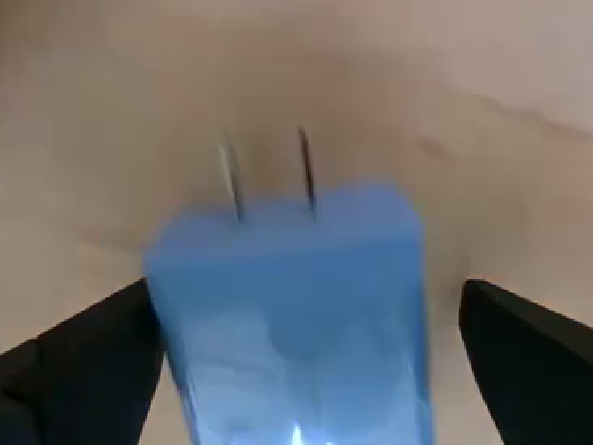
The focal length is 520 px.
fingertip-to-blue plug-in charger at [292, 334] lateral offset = 0.5 cm to the left
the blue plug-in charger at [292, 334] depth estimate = 8.5 cm
